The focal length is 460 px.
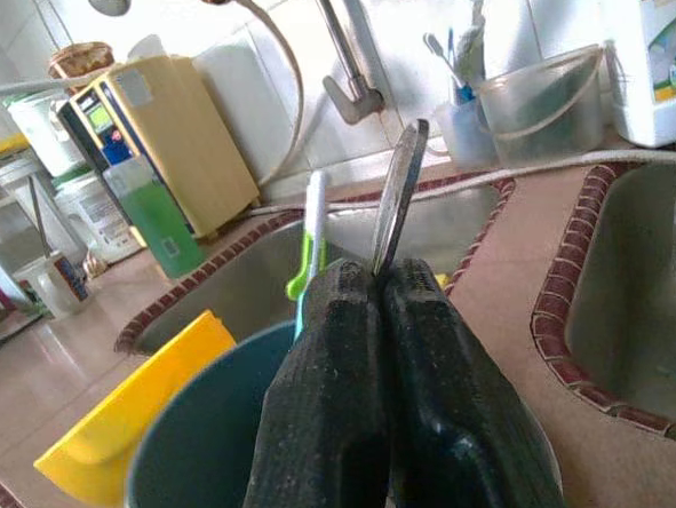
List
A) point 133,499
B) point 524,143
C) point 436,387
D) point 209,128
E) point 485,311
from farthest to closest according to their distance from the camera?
1. point 209,128
2. point 524,143
3. point 485,311
4. point 133,499
5. point 436,387

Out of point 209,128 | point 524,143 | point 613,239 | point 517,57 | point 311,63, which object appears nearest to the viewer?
point 613,239

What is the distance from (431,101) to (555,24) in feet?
0.54

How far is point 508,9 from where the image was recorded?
48.7 centimetres

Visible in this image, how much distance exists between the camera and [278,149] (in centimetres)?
78.4

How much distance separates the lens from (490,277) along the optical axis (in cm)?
32.3

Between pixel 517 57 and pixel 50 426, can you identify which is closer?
pixel 50 426

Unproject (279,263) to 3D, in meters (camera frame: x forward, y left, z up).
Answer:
(0.723, 0.091, -0.015)

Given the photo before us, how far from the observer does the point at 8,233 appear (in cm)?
86.5

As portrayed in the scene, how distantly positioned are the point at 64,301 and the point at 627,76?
0.77 meters

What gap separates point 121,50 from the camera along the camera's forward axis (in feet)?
2.85

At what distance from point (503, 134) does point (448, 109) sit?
95mm

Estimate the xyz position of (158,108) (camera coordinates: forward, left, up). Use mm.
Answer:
(689, 268, 218)

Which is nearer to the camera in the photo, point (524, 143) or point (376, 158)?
point (524, 143)

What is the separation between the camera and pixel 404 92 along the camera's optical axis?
1.983 feet

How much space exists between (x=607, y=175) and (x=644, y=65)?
9.0 cm

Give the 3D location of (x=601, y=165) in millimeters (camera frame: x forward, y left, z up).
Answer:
(409, -236, 80)

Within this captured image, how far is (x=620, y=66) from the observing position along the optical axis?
0.39m

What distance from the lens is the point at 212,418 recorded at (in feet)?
0.59

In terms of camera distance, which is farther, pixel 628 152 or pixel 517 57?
pixel 517 57

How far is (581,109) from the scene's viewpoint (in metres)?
0.41

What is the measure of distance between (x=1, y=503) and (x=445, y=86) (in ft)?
1.92
